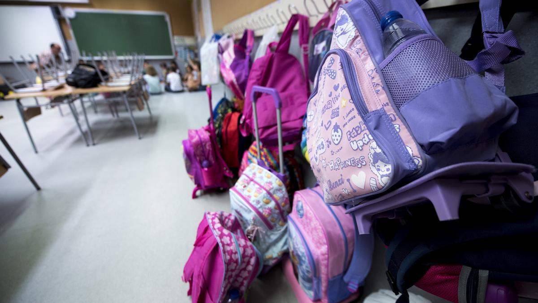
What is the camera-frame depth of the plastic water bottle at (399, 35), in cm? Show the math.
Opposite edges: (384, 56), (425, 31)
Actual size parallel to the image plane ≈ 9.5 cm
Size in the image = √((425 − 384)² + (56 − 31)²) = 48 px
Focal length ≈ 220 px
Depth = focal length × actual size ÷ size in the image = 220 × 9.5 ÷ 48 = 43.5 cm
